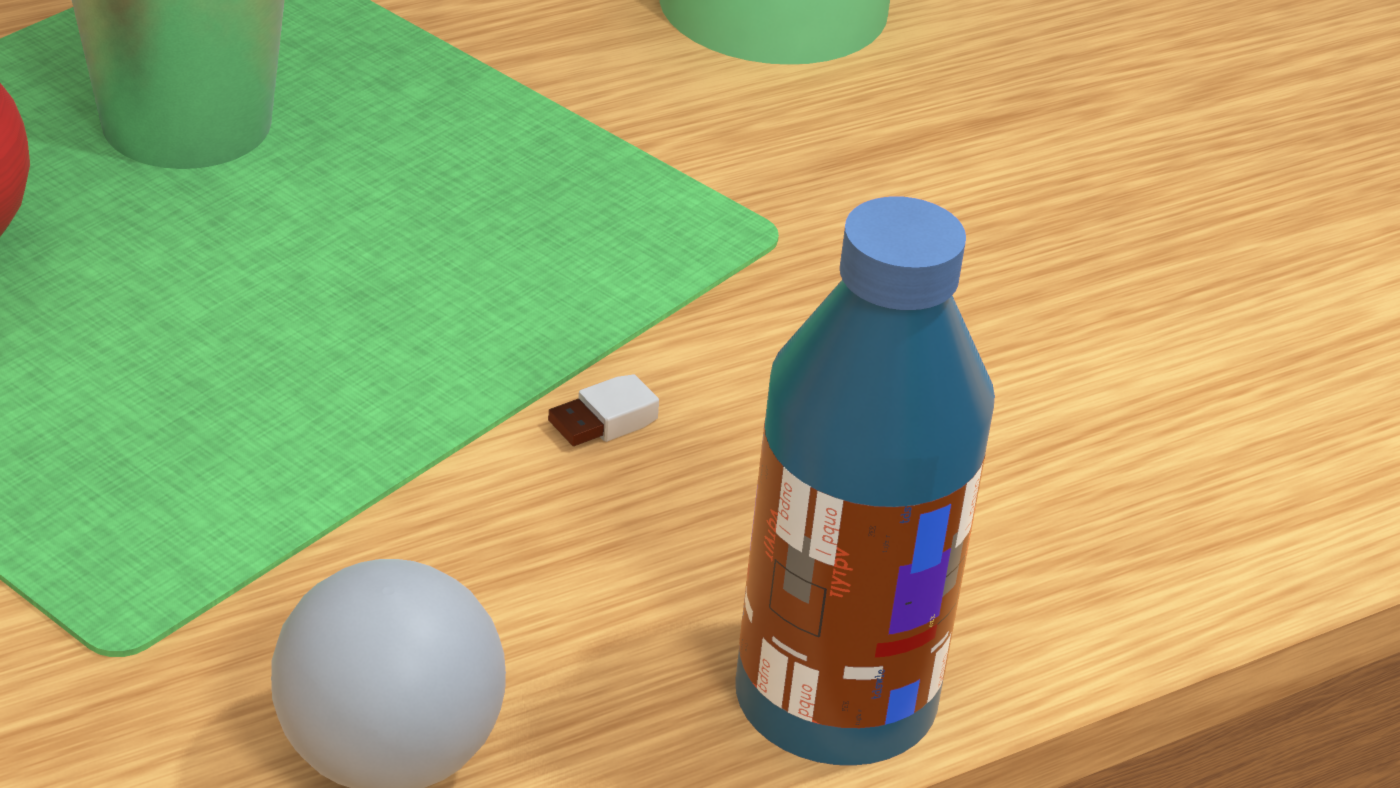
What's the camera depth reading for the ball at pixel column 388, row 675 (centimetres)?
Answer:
65.7 cm
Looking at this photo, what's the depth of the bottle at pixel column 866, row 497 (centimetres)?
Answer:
65.5 cm
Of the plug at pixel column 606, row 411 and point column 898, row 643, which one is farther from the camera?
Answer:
the plug at pixel column 606, row 411
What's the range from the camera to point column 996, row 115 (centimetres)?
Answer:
98.2 cm
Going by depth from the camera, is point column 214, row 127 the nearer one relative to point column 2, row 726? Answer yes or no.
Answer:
no
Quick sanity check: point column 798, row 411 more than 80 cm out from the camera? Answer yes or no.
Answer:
no
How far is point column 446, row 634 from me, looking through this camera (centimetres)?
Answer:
66.6 cm
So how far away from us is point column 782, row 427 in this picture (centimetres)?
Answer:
66.1 cm
